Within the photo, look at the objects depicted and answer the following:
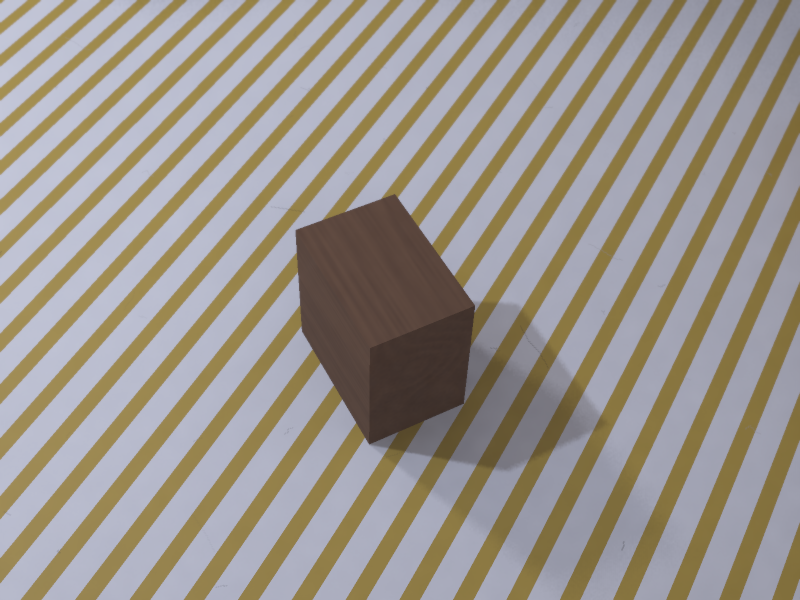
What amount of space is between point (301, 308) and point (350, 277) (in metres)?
0.037

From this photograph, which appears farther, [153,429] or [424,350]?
[153,429]

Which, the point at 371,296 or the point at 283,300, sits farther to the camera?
the point at 283,300

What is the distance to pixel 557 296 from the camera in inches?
13.66

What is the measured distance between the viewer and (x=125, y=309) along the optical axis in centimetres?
34.0

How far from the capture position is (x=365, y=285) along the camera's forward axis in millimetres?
293

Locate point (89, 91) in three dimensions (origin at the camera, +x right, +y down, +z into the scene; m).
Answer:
(-0.104, -0.070, 0.398)

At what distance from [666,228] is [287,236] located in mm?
116

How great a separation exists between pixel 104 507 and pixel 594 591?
0.124m

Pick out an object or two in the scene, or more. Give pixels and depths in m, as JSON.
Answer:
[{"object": "block", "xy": [384, 316], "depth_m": 0.287}]

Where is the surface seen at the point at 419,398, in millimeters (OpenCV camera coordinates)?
(5, 26, 309)

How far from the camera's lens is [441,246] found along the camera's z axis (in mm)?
358

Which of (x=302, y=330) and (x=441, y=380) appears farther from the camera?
(x=302, y=330)

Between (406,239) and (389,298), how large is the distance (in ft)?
0.065

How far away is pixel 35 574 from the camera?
0.288 meters

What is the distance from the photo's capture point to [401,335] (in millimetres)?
283

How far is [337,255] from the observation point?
29.9 cm

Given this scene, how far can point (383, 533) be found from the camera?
0.297 metres
